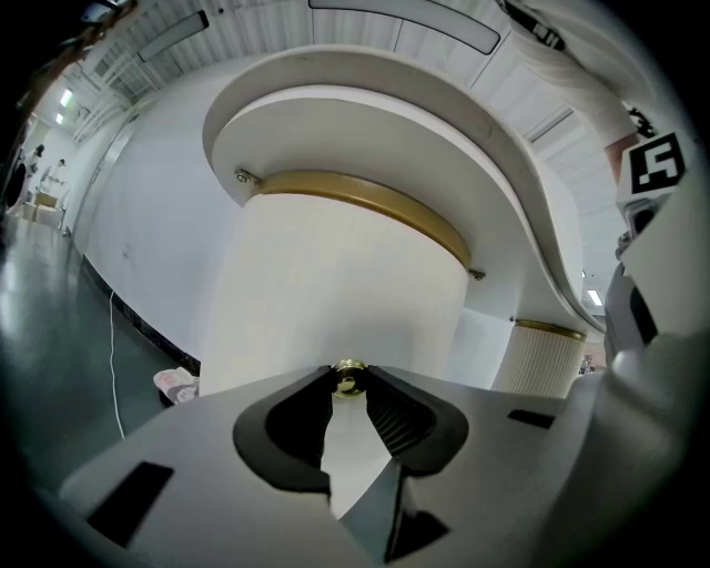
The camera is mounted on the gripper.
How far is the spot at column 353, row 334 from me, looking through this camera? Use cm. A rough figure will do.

11 centimetres.

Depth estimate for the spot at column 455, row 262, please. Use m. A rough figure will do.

0.14 metres.

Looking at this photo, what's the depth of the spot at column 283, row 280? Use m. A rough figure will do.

0.11 metres.

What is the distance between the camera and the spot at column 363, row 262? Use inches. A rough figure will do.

4 inches.

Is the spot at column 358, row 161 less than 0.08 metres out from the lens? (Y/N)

N.

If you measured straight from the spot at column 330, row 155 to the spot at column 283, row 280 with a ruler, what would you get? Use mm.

96 millimetres.

